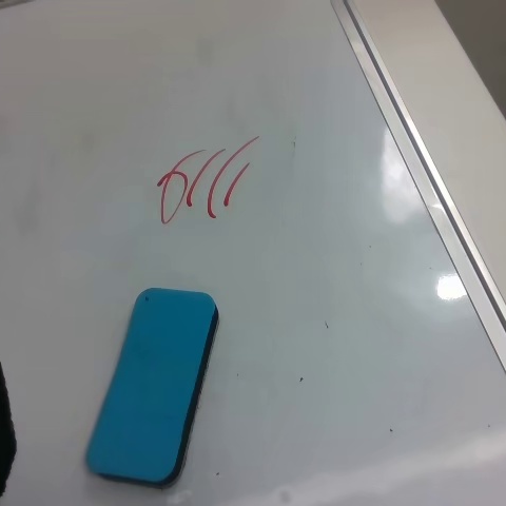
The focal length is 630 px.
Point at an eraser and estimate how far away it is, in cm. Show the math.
Position in the image: (154, 385)
Edges: (129, 481), (175, 290)
Span in pixels = √((175 - 129)² + (481 - 290)²) = 196 px
Actual span ≈ 12.1 cm
Distance = focal length × actual span / span in pixels = 630 × 12.1 / 196 = 38.9 cm
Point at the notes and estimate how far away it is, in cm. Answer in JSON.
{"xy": [203, 188], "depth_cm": 47.8}
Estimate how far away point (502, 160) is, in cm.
45.2
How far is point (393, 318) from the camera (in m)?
0.39
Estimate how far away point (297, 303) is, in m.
0.40
